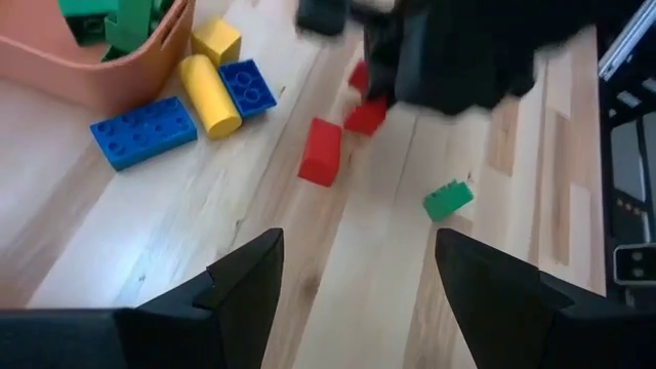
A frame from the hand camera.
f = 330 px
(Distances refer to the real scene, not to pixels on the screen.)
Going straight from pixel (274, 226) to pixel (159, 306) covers 21 centimeters.
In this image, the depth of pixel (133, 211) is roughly 24 centimeters.
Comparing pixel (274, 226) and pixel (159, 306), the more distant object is pixel (274, 226).
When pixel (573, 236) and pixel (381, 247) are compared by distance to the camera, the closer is pixel (381, 247).
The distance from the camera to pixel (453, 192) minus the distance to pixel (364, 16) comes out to 8 centimeters.
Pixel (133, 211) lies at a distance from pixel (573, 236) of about 45 centimeters.
